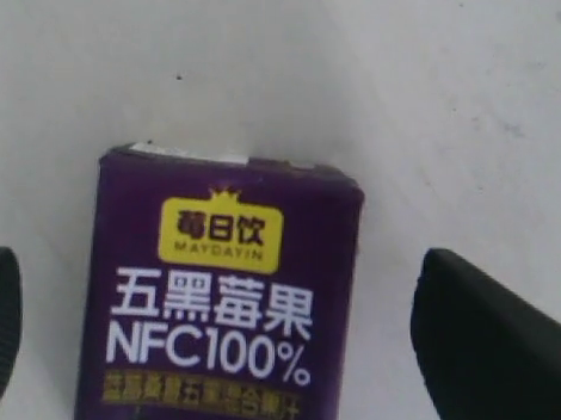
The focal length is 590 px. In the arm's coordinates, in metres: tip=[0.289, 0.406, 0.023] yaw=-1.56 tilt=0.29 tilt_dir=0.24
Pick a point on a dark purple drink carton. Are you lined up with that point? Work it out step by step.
Dark purple drink carton: at (220, 301)
Spot straight below the gripper: (221, 287)
Gap right in the image ≈ 0.001 m
Gap up in the image ≈ 0.002 m
Image right, in the arm's axes = (cos(yaw), sin(yaw)) = (cos(-1.56), sin(-1.56)) = (0.011, -1.000)
Image up, in the arm's axes = (-sin(yaw), cos(yaw)) = (1.000, 0.011)
Move = gap right · image right + gap up · image up = 0.001 · (0.011, -1.000) + 0.002 · (1.000, 0.011) = (0.002, -0.001) m
Target = tip + move = (0.289, 0.406) + (0.002, -0.001) = (0.291, 0.405) m
Length of the move = √(0.002² + (-0.001)²) = 0.002 m
Lined up (within 0.02 m)? 0.002 < 0.02, so yes
